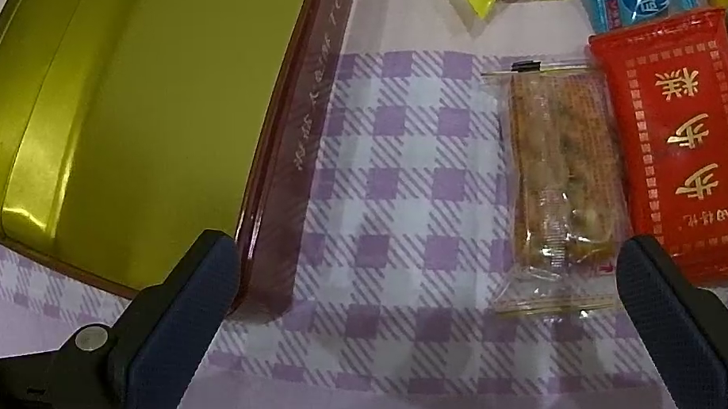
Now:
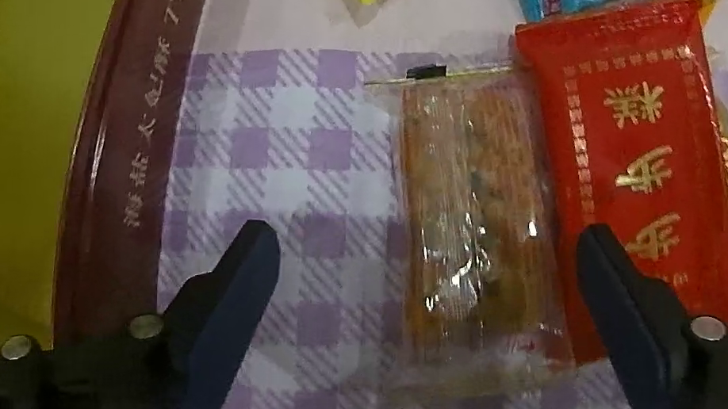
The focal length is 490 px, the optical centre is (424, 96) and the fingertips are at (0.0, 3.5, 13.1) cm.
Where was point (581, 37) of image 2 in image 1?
[638, 40]
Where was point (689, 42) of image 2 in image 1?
[716, 38]
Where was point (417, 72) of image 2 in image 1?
[519, 66]
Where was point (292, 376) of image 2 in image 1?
[416, 295]
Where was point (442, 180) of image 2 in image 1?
[541, 139]
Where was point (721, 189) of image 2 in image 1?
out of view
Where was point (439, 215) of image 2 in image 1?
[538, 163]
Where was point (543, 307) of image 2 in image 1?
[618, 238]
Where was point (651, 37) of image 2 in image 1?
[689, 37]
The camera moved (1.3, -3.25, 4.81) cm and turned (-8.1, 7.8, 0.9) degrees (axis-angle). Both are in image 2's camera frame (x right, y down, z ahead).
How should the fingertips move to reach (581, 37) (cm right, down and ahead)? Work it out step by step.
In image 1: (638, 40)
Lens distortion: large, but it has little effect on this depth
Without the rotation = (638, 40) rotated by (8.1, -7.8, -0.9) degrees = (566, -30)
Disparity in y = -30 - 37 = -67 px
Pixels from centre = -30 - 96 = -126 px
Depth = (focal length * move down - pixels from centre * move ahead) / disparity = (490 * (-3.25) - (-126) * 4.81) / (-67) = (-1592.5 - (-606.06)) / (-67) = -986.44 / (-67) = 14.7 cm
Right of the camera ≈ 4.9 cm
Down from the camera ≈ -1.8 cm
From the fingertips = (right, down, depth) - fingertips = (4.9, -1.8, 14.7) - (0.0, 3.5, 13.1) = (4.9, -5.3, 1.6) cm
Between the fingers? no
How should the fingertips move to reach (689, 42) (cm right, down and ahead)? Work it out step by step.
In image 1: (716, 38)
Lens distortion: large, but it has little effect on this depth
Without the rotation = (716, 38) rotated by (8.1, -7.8, -0.9) degrees = (637, -31)
Disparity in y = -31 - 42 = -73 px
Pixels from centre = -31 - 96 = -127 px
Depth = (focal length * move down - pixels from centre * move ahead) / disparity = (490 * (-3.25) - (-127) * 4.81) / (-73) = (-1592.5 - (-610.87)) / (-73) = -981.63 / (-73) = 13.4 cm
Right of the camera ≈ 8.1 cm
Down from the camera ≈ -1.6 cm
From the fingertips = (right, down, depth) - fingertips = (8.1, -1.6, 13.4) - (0.0, 3.5, 13.1) = (8.1, -5.1, 0.3) cm
Between the fingers? no
